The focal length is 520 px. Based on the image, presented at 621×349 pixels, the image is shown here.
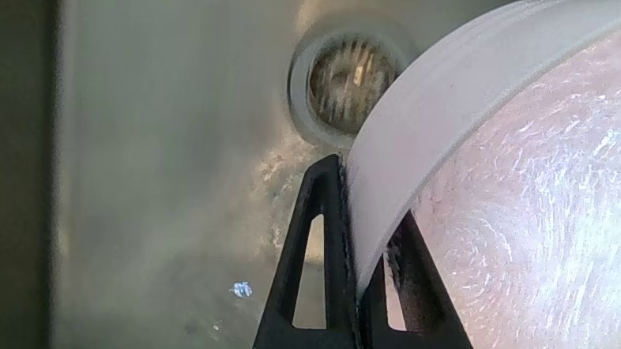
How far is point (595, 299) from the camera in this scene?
176 mm

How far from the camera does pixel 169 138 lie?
0.42 metres

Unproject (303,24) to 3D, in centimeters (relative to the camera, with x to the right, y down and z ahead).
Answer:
(-0.6, -12.5, 43.4)

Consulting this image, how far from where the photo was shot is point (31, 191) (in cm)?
35.9

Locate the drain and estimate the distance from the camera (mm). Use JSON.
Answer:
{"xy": [351, 85], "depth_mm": 451}

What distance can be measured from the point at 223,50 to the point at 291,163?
4.36 inches

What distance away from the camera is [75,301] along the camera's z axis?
0.42m

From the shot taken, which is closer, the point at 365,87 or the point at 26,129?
the point at 26,129

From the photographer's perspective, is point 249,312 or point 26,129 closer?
point 26,129

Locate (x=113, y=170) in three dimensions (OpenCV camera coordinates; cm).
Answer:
(-16.3, -0.3, 41.8)

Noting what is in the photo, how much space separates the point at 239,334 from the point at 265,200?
0.408ft

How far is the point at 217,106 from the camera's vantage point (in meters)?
0.43

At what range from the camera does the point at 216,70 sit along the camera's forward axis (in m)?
0.42

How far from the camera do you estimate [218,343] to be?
1.483 feet

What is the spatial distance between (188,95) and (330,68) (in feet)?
0.40

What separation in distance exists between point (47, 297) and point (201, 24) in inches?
10.04

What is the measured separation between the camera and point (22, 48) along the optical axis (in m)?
0.32
